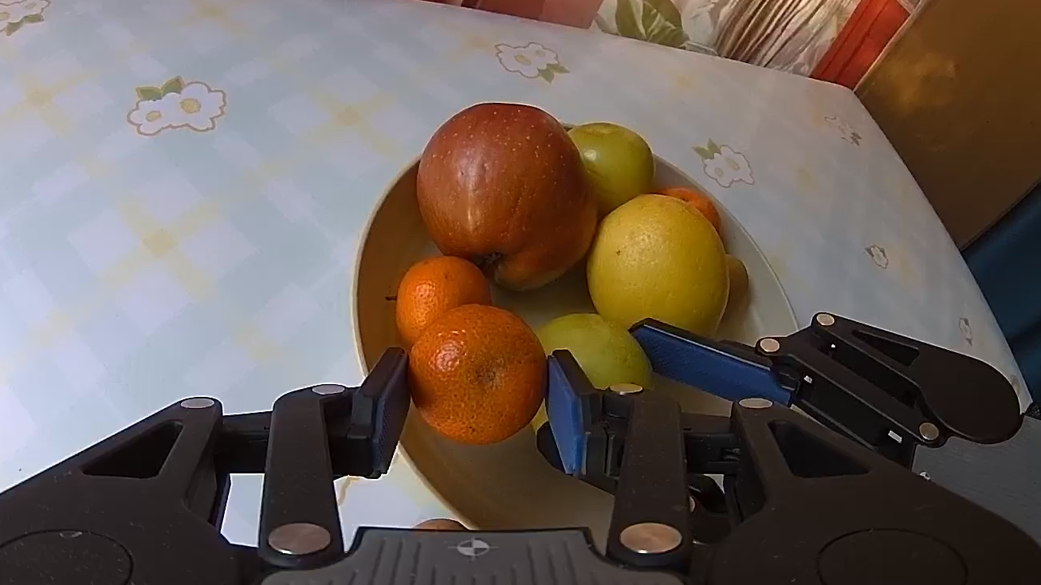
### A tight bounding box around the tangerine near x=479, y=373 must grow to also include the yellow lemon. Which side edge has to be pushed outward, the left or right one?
right

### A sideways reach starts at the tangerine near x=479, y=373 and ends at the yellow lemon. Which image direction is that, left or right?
right

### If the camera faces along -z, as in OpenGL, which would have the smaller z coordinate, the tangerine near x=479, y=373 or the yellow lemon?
the yellow lemon

